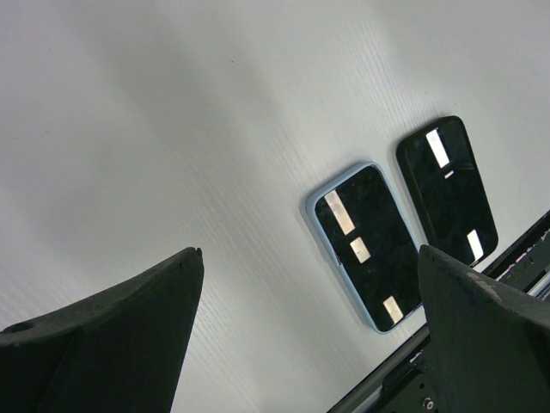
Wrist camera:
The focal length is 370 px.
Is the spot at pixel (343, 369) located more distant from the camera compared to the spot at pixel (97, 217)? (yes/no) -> Yes.
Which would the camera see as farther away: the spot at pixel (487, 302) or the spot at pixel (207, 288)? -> The spot at pixel (207, 288).
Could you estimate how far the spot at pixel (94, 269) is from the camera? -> 261 millimetres.
